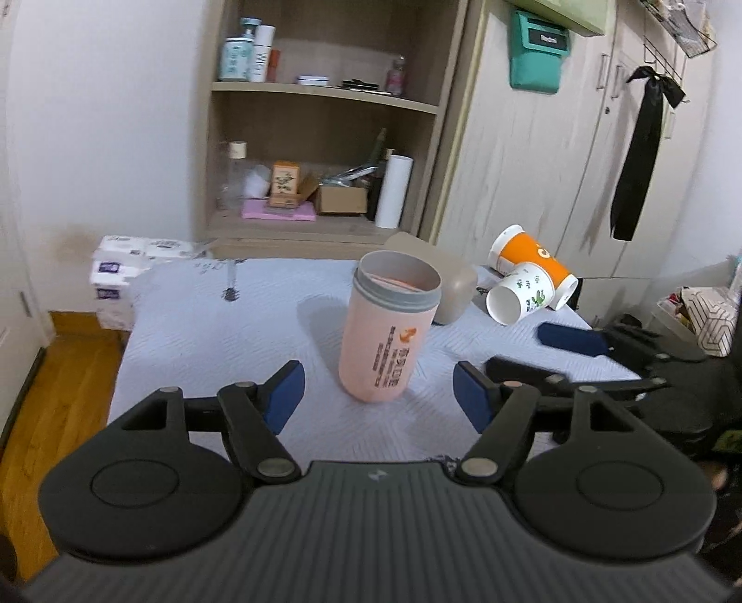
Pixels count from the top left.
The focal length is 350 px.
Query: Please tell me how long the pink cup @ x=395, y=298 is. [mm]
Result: 118 millimetres
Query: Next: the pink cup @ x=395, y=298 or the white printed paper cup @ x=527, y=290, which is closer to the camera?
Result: The pink cup
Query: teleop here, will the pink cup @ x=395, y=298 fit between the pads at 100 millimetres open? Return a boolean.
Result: True
